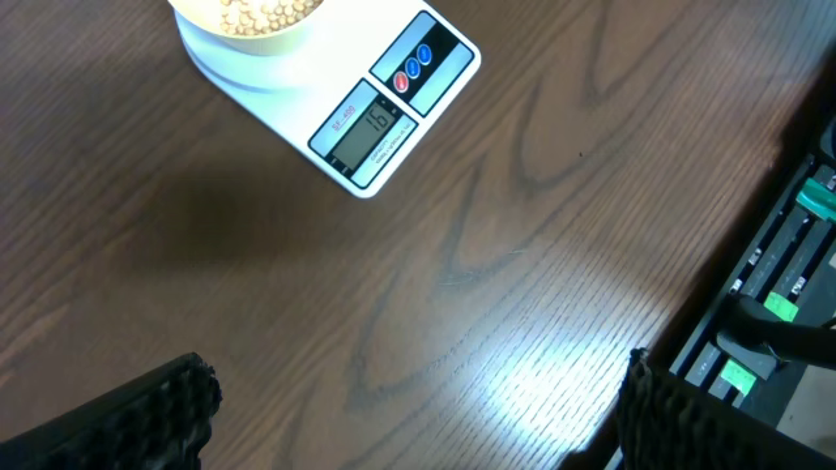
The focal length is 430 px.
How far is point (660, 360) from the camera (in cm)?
33.2
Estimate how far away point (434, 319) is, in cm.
32.7
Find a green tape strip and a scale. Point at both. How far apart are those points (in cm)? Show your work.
Green tape strip: at (736, 374), depth ≈ 32.1 cm
Scale: at (353, 93), depth ≈ 32.0 cm
Offset in the image plane ≈ 36.2 cm
Depth offset = 32.1 − 32.0 = 0.1 cm
Distance = √(offset in the image plane² + depth offset²) = √(36.2² + 0.1²) = 36.2 cm
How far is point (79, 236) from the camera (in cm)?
32.0
